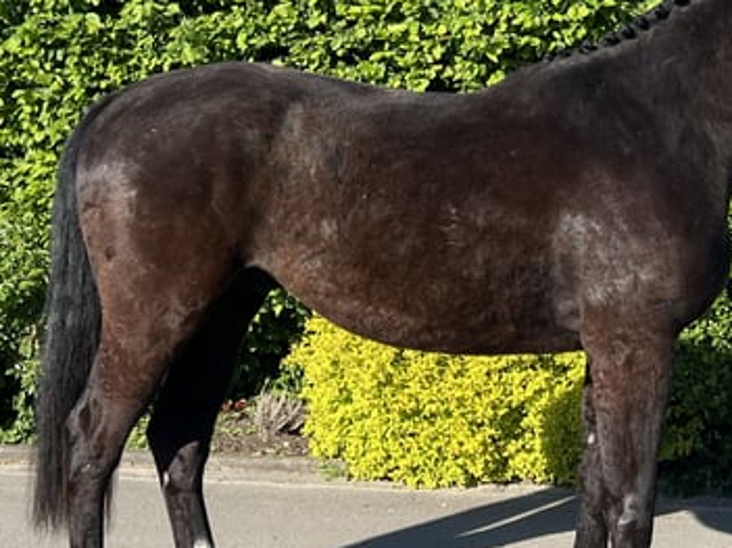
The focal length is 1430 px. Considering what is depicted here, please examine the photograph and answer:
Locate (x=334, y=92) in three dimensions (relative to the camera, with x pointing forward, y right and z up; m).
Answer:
(4.70, -0.10, 0.60)

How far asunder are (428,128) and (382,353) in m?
2.44

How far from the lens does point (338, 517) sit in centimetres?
652

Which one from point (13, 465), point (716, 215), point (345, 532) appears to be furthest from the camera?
point (13, 465)

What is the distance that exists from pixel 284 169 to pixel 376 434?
256 centimetres

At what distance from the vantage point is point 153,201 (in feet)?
15.0

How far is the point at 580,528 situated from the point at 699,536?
155 cm

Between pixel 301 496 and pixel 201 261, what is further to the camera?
pixel 301 496

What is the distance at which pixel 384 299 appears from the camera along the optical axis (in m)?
4.54

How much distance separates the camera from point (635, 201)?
4262 mm

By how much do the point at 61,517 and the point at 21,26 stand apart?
3.57m

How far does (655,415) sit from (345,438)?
2923 millimetres

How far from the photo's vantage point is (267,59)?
25.1ft

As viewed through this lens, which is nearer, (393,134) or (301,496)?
(393,134)

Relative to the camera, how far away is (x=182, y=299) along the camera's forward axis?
4.60m

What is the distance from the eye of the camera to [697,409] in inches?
264

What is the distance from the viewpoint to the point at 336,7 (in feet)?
23.8

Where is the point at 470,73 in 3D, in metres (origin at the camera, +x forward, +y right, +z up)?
(7.05, 0.52, 1.00)

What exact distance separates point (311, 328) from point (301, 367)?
0.63 metres

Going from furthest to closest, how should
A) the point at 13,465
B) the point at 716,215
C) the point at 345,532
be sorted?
the point at 13,465, the point at 345,532, the point at 716,215

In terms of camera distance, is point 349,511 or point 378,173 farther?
point 349,511

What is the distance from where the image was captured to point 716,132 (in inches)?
172

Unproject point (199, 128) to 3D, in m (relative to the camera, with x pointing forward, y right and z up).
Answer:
(4.60, -0.53, 0.47)
